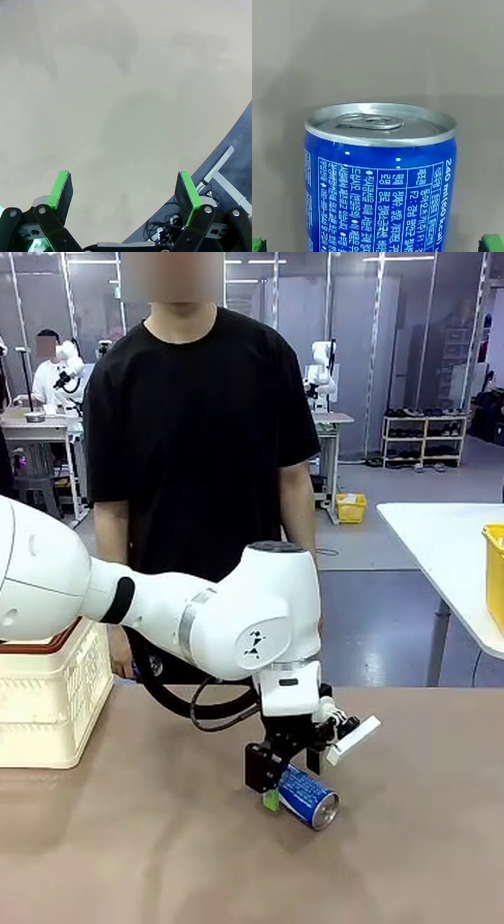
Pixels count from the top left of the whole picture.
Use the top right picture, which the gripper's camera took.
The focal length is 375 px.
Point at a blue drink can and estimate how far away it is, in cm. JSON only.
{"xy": [379, 195], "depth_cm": 10.7}
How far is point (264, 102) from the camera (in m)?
0.150
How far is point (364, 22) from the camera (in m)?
0.137
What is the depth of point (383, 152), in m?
0.105
